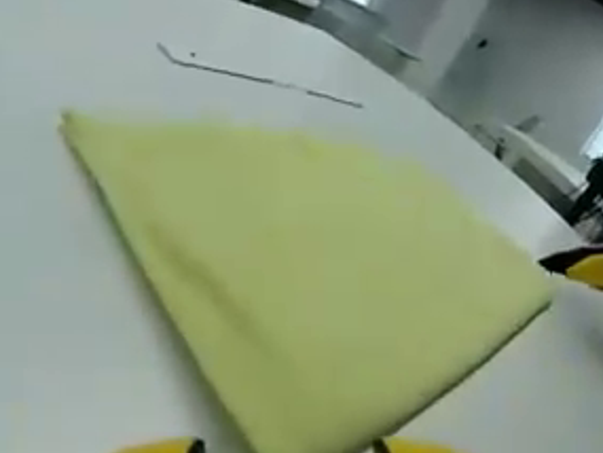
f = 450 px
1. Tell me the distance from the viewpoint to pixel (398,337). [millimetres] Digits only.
216
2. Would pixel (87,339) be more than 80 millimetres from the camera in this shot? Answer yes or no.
yes
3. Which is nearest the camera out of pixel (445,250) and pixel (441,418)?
pixel (441,418)
